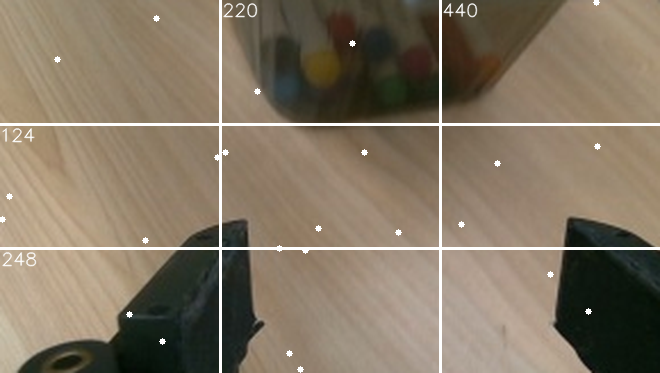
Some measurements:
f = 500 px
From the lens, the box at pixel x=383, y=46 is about 19.2 cm away.
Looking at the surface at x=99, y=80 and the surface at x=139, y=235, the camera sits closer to the surface at x=139, y=235.
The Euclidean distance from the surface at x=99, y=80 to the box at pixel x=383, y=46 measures 12.3 cm.
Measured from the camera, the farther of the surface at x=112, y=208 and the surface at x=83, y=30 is the surface at x=83, y=30.
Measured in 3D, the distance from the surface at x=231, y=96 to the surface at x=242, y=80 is 1.1 cm.
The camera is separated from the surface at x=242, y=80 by 23.4 cm.
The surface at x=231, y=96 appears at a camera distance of 22.8 cm.
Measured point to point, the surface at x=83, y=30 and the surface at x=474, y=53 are 17.4 cm apart.
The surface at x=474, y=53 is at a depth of 21.2 cm.
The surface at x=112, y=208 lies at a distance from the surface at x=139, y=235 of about 1.6 cm.
